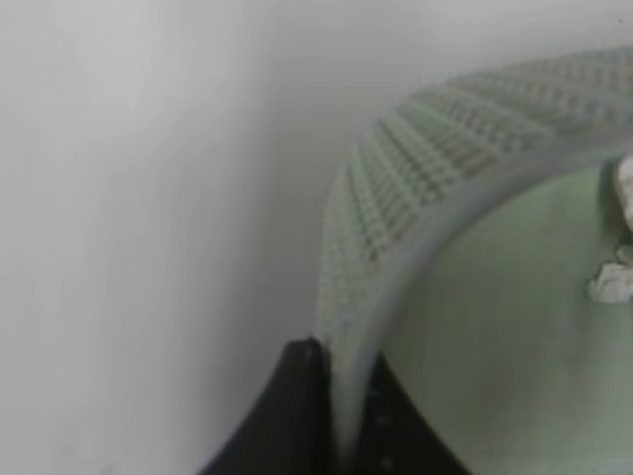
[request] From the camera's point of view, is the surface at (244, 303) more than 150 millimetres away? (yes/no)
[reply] yes
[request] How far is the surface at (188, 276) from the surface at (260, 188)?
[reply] approx. 40 millimetres
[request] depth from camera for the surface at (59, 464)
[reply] approx. 264 millimetres
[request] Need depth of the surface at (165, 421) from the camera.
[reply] approx. 260 millimetres
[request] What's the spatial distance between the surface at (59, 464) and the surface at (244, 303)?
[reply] approx. 93 millimetres
